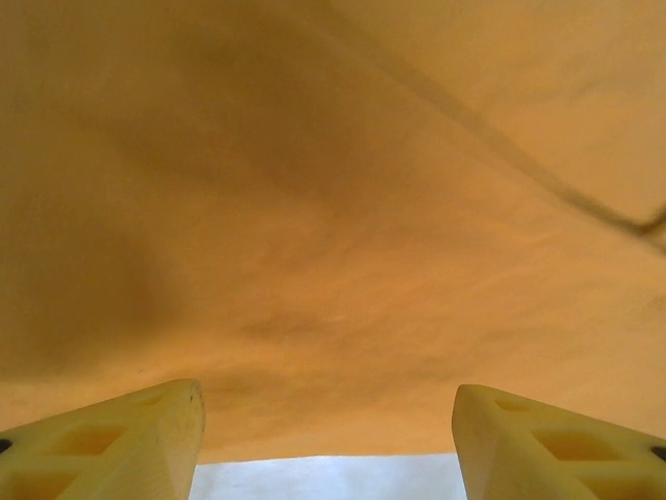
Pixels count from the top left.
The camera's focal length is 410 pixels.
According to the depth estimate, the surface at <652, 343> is 0.235 m from the camera.
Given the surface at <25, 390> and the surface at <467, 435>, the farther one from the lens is the surface at <25, 390>.
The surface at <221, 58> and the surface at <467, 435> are 0.117 m apart.
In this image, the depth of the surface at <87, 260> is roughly 0.116 m.
